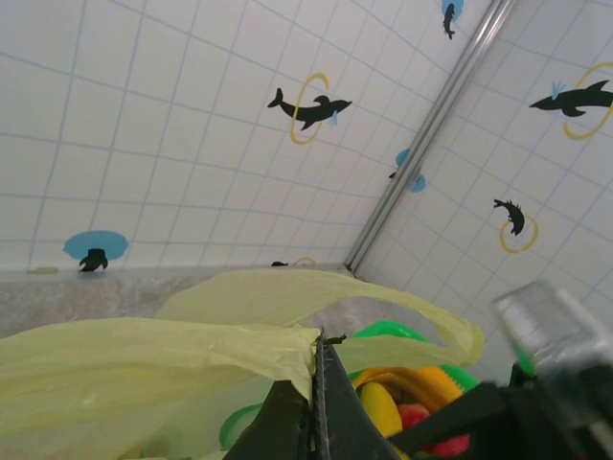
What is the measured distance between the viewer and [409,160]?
903mm

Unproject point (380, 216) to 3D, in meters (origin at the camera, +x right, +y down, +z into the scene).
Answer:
(0.191, -0.040, 0.955)

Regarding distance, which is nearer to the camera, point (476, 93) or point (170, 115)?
point (170, 115)

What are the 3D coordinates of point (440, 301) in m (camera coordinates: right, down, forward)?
(0.309, 0.159, 0.859)

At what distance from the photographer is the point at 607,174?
651 mm

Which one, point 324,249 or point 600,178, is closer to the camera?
point 600,178

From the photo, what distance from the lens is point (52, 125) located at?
45.5 cm

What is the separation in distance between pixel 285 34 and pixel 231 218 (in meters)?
0.327

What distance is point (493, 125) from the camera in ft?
2.592

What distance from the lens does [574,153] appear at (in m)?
0.687

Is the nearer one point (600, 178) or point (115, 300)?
point (115, 300)

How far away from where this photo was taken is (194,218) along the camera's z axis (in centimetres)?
66.0

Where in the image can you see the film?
(145, 364)

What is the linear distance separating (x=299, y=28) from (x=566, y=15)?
1.732ft

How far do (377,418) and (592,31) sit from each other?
76.3 centimetres

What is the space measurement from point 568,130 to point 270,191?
1.873ft

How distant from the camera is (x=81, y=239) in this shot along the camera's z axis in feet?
1.839

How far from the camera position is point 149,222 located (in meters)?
0.612
